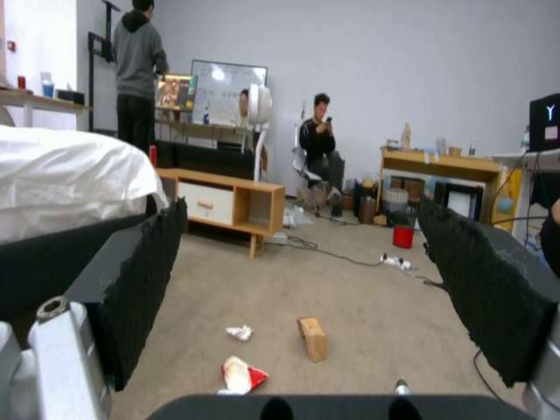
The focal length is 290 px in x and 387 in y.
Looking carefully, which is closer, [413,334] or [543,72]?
[413,334]

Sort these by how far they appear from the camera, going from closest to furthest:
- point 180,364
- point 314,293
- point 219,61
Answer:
point 180,364, point 314,293, point 219,61

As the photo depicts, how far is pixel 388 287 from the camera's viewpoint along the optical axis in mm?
1787

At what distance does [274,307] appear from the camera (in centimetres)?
138.9

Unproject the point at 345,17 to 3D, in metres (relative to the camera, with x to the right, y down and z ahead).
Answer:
(1.005, -2.246, 4.405)

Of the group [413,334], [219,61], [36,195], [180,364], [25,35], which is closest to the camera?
[36,195]

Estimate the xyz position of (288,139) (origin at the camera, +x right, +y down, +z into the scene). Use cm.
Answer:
(12.5, -88.2, 474.6)

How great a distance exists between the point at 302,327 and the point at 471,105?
4.17 metres

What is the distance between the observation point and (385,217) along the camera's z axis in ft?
11.44

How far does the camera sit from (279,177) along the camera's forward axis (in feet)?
15.70

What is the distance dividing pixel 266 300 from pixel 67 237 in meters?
0.86

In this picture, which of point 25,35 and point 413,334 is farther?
point 25,35

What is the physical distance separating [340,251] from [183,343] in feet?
5.13

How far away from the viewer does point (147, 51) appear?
2709 millimetres

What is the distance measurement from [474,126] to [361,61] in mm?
1758

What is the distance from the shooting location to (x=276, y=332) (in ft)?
3.92

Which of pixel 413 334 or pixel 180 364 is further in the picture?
pixel 413 334

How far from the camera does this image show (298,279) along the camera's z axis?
174.2 centimetres

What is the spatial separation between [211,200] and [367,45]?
350.2 centimetres

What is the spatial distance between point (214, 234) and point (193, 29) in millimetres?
3794

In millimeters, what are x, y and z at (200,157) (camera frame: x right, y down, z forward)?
(-640, -318, 2272)

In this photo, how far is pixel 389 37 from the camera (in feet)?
13.96

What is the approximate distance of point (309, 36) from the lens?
456.2 cm
